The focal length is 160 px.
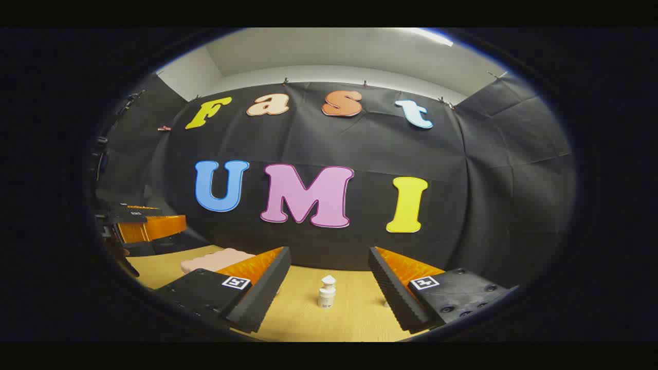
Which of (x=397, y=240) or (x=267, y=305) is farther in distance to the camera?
(x=397, y=240)

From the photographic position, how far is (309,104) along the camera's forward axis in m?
0.620

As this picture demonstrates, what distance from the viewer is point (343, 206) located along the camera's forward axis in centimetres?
59.8

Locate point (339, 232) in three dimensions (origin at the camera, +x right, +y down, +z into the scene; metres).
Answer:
(0.038, 0.156, 0.606)

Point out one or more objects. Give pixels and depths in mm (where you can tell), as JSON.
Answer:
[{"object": "small white skin care bottle", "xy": [326, 293], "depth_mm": 332}, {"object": "suitcase", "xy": [213, 260]}, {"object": "table", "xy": [308, 318]}]

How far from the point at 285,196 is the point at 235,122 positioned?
561 millimetres

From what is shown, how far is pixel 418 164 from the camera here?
0.593 m

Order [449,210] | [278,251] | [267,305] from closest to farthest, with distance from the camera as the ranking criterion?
[267,305], [278,251], [449,210]

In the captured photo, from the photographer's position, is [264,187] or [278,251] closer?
[278,251]

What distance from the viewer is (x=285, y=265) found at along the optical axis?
0.122 metres

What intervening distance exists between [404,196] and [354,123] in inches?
16.35

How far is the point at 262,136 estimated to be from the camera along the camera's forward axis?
62.2 cm

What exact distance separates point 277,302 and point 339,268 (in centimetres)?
33.7

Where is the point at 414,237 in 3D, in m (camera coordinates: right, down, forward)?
(0.384, 0.203, 0.600)

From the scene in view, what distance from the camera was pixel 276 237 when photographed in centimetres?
61.8

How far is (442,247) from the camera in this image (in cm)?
59.6

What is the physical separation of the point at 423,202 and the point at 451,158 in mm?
344

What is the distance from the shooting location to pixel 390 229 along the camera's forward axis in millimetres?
599
